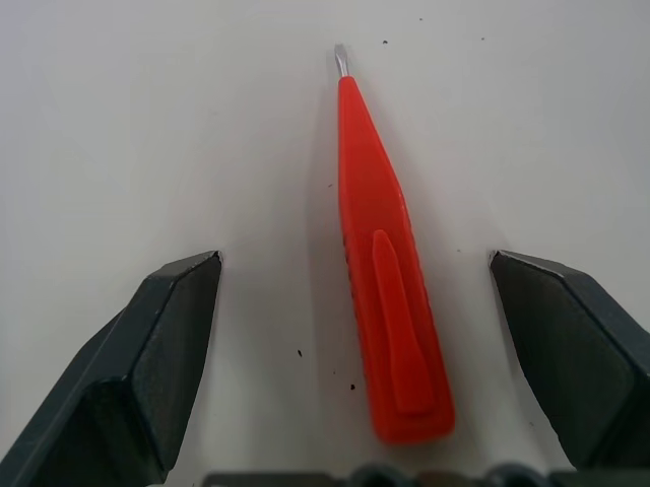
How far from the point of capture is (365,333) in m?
0.087

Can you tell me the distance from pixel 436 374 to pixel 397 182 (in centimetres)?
4.7

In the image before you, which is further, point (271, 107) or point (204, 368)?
point (271, 107)

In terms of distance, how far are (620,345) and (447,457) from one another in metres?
0.043

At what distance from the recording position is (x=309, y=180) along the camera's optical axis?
0.365 feet

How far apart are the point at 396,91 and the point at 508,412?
95 millimetres

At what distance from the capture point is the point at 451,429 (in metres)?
0.079

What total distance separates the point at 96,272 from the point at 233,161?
4.7 cm

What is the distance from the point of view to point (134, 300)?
0.070m

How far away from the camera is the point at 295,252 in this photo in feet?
0.336

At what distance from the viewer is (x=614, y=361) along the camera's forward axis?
6.1cm

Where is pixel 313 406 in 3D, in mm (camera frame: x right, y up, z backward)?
(-2, -36, -89)

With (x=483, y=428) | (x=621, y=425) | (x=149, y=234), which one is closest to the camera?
(x=621, y=425)

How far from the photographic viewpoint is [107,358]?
0.060 meters

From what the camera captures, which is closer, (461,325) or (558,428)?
(558,428)

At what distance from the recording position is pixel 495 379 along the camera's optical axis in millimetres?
90

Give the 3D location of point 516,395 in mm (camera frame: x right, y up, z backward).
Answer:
(43, -34, -89)
